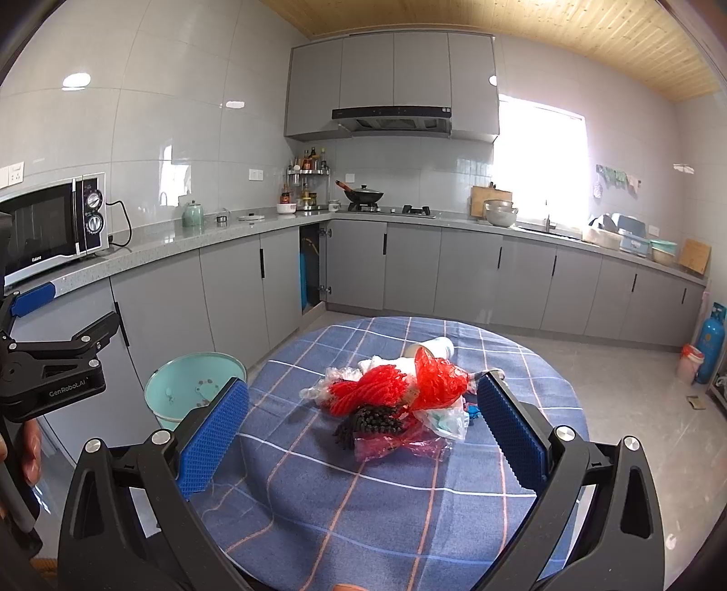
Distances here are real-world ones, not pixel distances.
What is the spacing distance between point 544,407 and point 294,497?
41.0 centimetres

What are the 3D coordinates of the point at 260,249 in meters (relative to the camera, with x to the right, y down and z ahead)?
(-0.489, -0.241, 1.309)

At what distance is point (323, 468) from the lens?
11.47 inches

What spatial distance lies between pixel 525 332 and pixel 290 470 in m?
2.071

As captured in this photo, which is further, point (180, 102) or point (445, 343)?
point (180, 102)

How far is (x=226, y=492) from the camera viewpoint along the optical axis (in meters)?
0.241

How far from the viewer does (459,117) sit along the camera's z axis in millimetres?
1694

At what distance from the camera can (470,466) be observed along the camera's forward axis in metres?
0.291

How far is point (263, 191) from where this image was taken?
2.066m

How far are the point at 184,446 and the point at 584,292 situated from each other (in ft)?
7.608

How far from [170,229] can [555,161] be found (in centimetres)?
299.2

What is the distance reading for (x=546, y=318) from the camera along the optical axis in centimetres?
176.9

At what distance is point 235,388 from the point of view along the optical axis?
0.097m

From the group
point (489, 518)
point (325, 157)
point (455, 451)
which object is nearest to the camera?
point (489, 518)

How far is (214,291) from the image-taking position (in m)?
1.049

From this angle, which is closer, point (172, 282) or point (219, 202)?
point (172, 282)

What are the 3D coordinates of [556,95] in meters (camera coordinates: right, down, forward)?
(1.829, -1.886, 1.586)

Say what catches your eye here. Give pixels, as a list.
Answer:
- tipped paper cup (434, 349)
